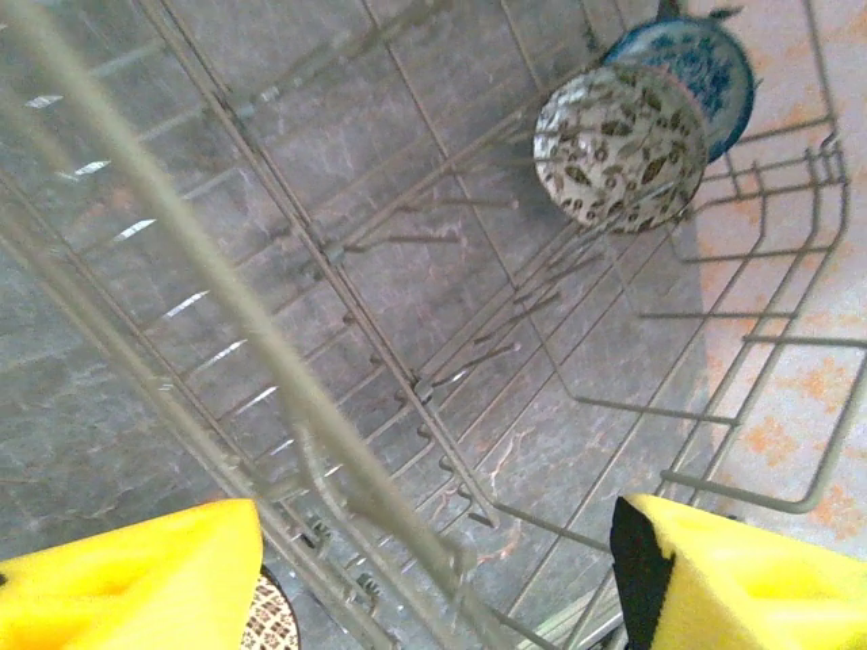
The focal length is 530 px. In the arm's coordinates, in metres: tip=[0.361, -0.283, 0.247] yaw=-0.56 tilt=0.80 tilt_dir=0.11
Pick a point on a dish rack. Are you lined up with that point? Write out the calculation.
Dish rack: at (510, 358)
Spot straight below the gripper: (160, 402)
Gap right in the image ≈ 0.253 m
Gap up in the image ≈ 0.012 m
Image right, in the arm's axes = (cos(yaw), sin(yaw)) = (cos(-0.56), sin(-0.56)) = (0.847, -0.531)
Image up, in the arm's axes = (-sin(yaw), cos(yaw)) = (0.531, 0.847)
Move = gap right × image right + gap up × image up = 0.253 × (0.847, -0.531) + 0.012 × (0.531, 0.847) = (0.221, -0.124) m
New position = tip + move = (0.361, -0.283) + (0.221, -0.124) = (0.582, -0.407) m
Distance to move = √(0.221² + (-0.124)²) = 0.253 m
Lined up (within 0.02 m)? 0.253 ≥ 0.02, so no
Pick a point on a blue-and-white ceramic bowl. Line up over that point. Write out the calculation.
Blue-and-white ceramic bowl: at (694, 48)
Spot straight below the gripper: (160, 402)
Gap right in the image ≈ 0.322 m
Gap up in the image ≈ 0.232 m
Image right, in the arm's axes = (cos(yaw), sin(yaw)) = (cos(-0.56), sin(-0.56)) = (0.847, -0.531)
Image up, in the arm's axes = (-sin(yaw), cos(yaw)) = (0.531, 0.847)
Move = gap right × image right + gap up × image up = 0.322 × (0.847, -0.531) + 0.232 × (0.531, 0.847) = (0.396, 0.026) m
New position = tip + move = (0.361, -0.283) + (0.396, 0.026) = (0.757, -0.257) m
Distance to move = √(0.396² + 0.026²) = 0.397 m
Lined up already (within 0.02 m)? 0.397 ≥ 0.02, so no
